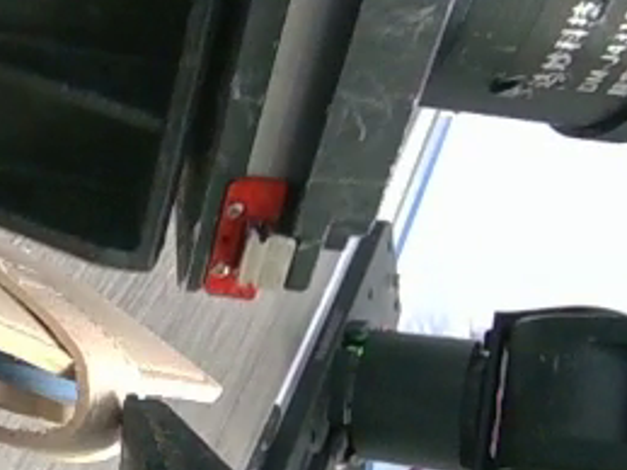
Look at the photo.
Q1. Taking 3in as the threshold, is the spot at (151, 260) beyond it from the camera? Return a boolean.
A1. true

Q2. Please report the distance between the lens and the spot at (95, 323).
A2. 6in

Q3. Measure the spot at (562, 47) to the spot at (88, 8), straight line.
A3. 2in

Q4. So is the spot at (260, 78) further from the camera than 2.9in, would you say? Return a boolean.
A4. true

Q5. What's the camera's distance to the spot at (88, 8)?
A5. 5in

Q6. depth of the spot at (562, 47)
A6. 6in

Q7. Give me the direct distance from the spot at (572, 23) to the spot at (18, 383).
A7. 3in

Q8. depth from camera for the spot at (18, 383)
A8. 5in

